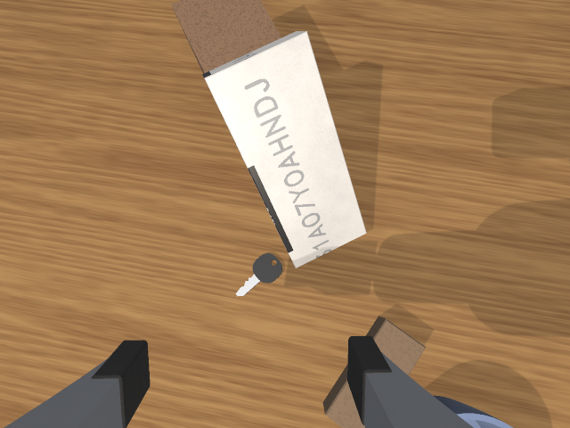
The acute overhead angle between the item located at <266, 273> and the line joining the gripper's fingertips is 40 degrees.
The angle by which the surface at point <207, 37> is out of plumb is 90 degrees.
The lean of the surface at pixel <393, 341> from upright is 90 degrees.
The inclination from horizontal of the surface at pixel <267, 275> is 0 degrees.
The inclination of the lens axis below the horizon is 77 degrees.
